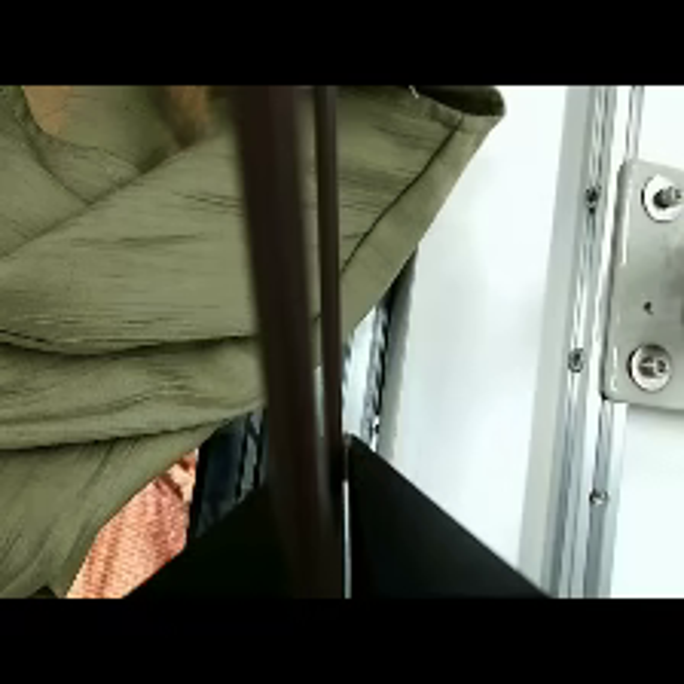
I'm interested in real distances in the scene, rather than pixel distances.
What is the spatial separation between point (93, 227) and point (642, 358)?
21.9 centimetres

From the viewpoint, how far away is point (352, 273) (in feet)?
0.898

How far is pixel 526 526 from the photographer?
0.298m

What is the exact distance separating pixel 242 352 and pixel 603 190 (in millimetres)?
170

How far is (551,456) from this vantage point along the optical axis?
30.2 centimetres

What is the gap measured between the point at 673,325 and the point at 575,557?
0.104m

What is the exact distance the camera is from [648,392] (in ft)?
0.984

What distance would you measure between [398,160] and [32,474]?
17.3 centimetres

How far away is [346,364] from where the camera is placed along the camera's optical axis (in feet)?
0.925

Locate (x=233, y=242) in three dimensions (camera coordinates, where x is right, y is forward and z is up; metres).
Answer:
(-0.029, 0.253, 0.039)

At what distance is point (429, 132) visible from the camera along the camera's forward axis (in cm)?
28.4

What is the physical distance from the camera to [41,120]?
9.91 inches

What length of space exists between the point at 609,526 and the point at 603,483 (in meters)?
0.018

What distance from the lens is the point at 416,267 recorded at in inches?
11.44

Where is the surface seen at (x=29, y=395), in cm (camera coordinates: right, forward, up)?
(-9.2, 23.3, -1.3)

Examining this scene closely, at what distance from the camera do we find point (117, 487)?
0.237 meters

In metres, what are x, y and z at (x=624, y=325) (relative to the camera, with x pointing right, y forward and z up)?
(0.125, 0.300, 0.012)

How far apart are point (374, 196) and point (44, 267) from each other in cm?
12.2
